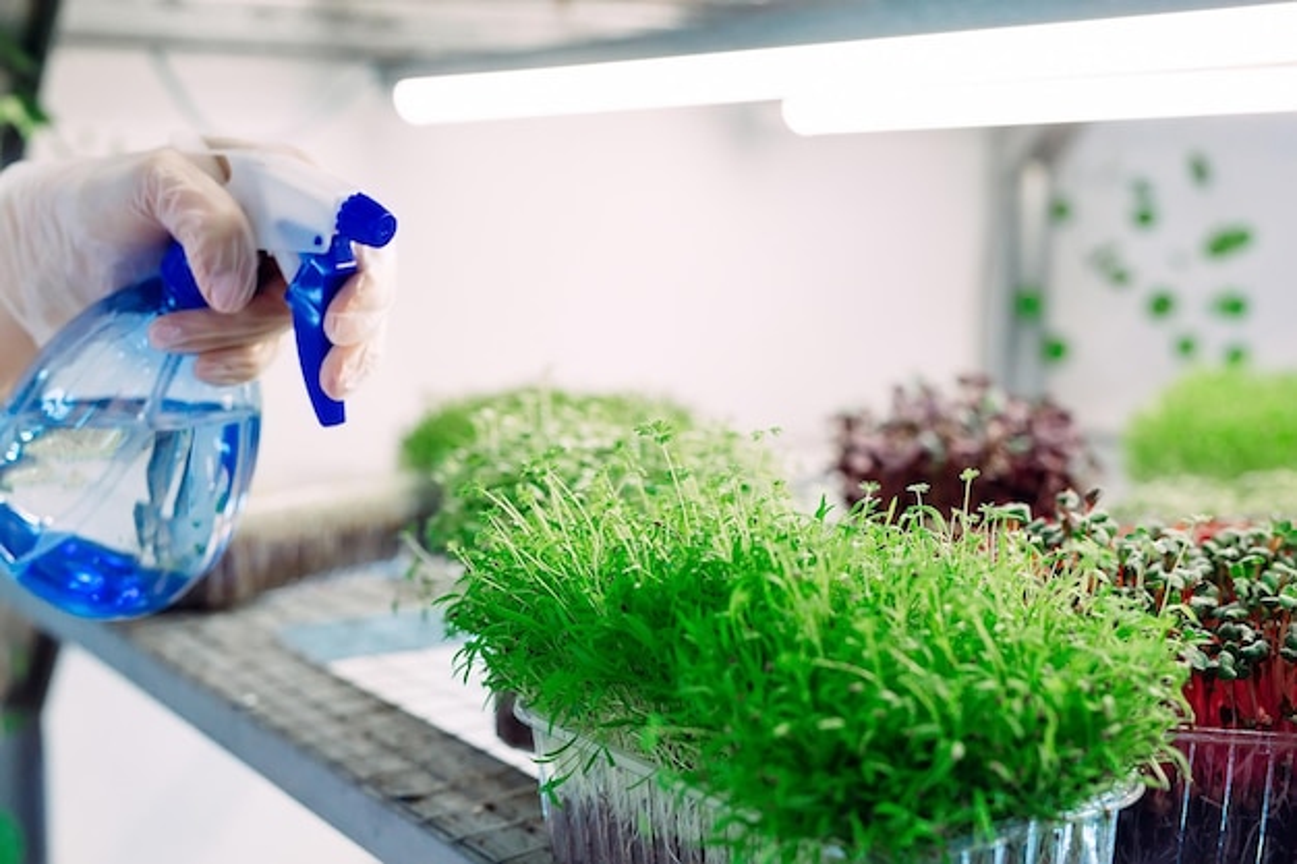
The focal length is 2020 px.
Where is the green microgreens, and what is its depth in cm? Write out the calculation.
Position in the image: (512, 444)
Endpoints: (411, 469), (682, 407)
Size in pixels = √((682 - 411)² + (469 - 407)²) = 278 px
Real size ≈ 12.8 cm
Depth = focal length × real size / size in pixels = 2020 × 12.8 / 278 = 93.0 cm
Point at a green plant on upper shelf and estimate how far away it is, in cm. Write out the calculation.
Position in the image: (813, 655)
Endpoints: (465, 568), (1167, 736)
Size in pixels = √((1167 - 465)² + (736 - 568)²) = 722 px
Real size ≈ 22.7 cm
Depth = focal length × real size / size in pixels = 2020 × 22.7 / 722 = 63.5 cm
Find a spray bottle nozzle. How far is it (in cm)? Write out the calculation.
Position in the image: (297, 247)
Endpoints: (282, 156), (324, 425)
Size in pixels = √((324 - 282)² + (425 - 156)²) = 272 px
Real size ≈ 10.1 cm
Depth = focal length × real size / size in pixels = 2020 × 10.1 / 272 = 75.0 cm
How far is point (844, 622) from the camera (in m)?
0.630
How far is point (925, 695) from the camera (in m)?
0.602
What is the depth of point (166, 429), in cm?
82.0
